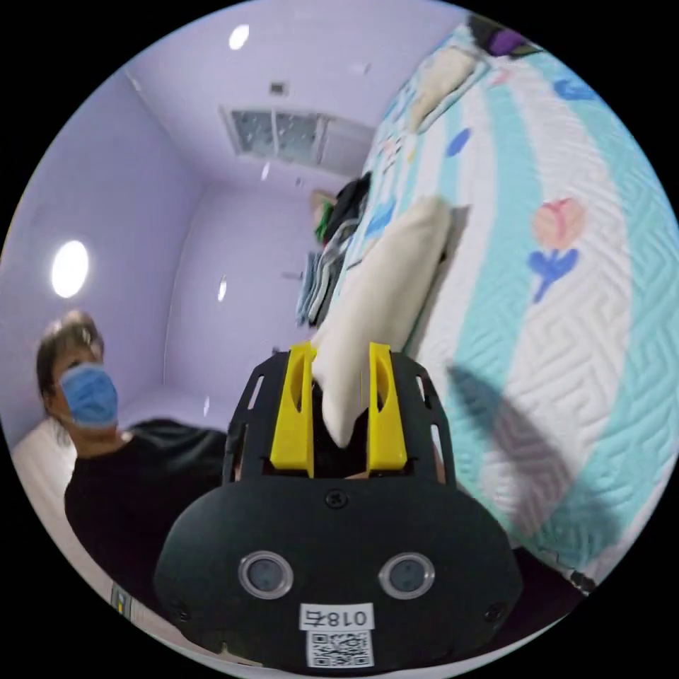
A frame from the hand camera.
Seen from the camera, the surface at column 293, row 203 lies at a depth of 240.5 centimetres.
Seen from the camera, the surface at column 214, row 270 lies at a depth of 247.2 centimetres.
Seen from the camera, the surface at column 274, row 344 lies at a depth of 285.6 centimetres.
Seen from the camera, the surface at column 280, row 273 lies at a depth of 263.2 centimetres.
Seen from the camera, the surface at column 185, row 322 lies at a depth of 254.1 centimetres.
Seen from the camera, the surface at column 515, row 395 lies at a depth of 9.3 centimetres.
